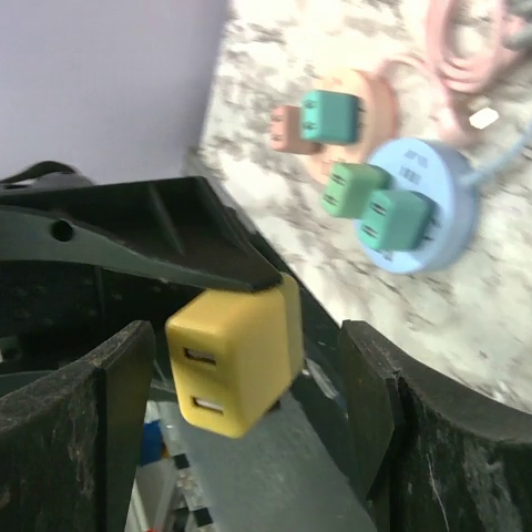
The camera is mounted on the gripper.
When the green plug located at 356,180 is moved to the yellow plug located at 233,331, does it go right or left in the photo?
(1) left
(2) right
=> 1
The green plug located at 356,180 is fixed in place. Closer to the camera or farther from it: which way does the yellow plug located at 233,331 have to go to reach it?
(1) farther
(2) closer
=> 1
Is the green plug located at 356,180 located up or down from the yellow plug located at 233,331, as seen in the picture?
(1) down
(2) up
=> 2
